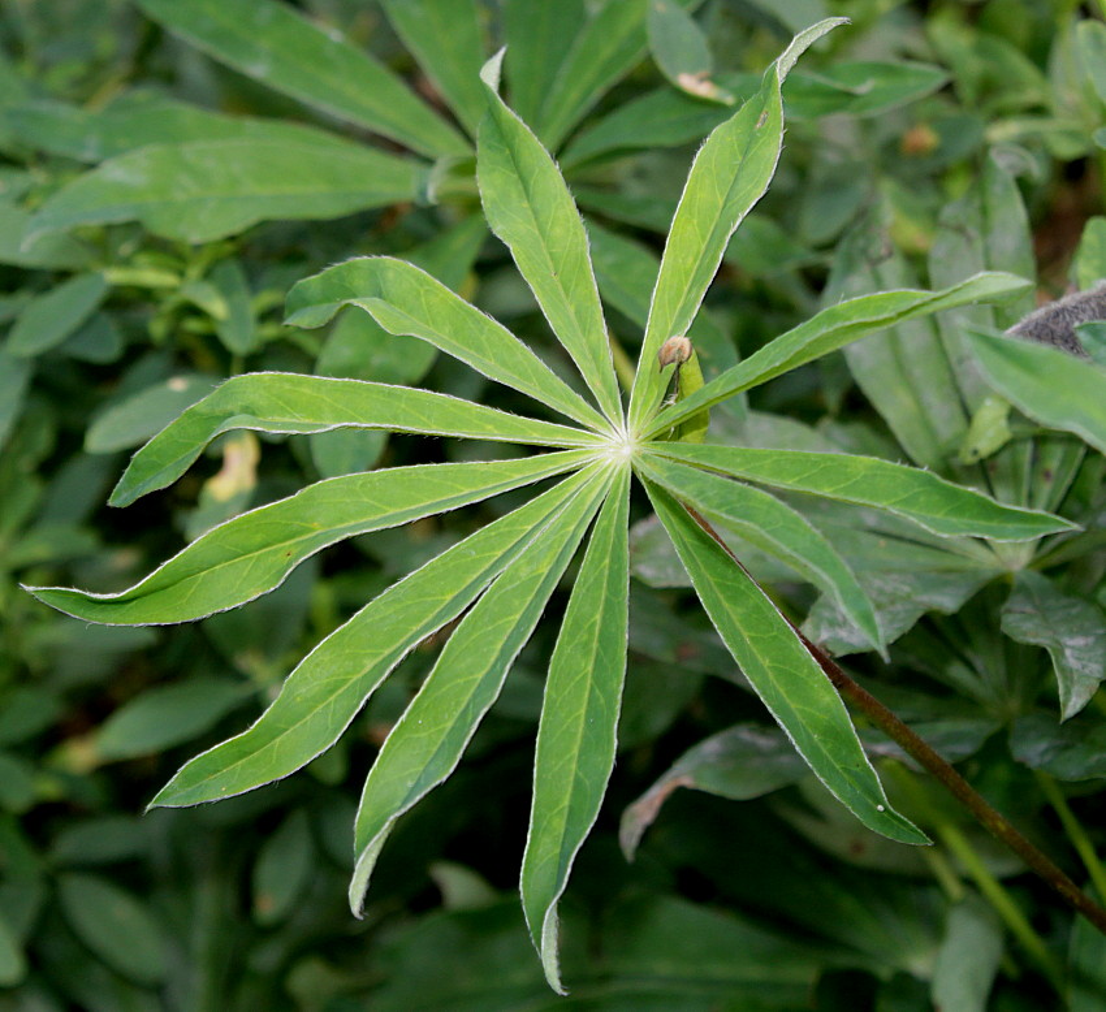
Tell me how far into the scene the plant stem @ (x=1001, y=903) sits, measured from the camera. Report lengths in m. ~0.202m
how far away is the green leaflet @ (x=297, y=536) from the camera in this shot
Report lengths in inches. ~6.4in
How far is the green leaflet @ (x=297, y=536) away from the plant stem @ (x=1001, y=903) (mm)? ~100mm
